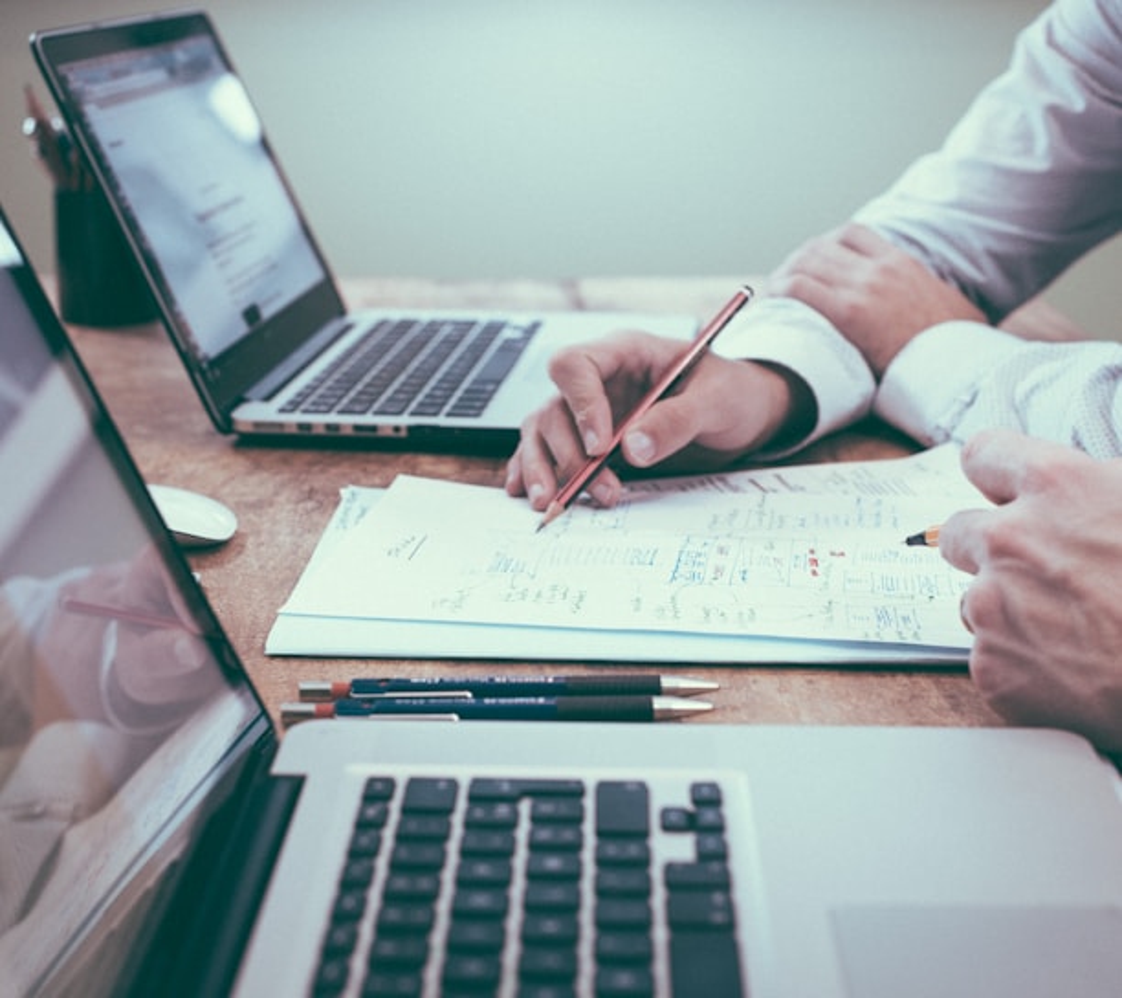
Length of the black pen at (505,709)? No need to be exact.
Approximately 15 centimeters
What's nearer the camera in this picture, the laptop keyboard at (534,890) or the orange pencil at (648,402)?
The laptop keyboard
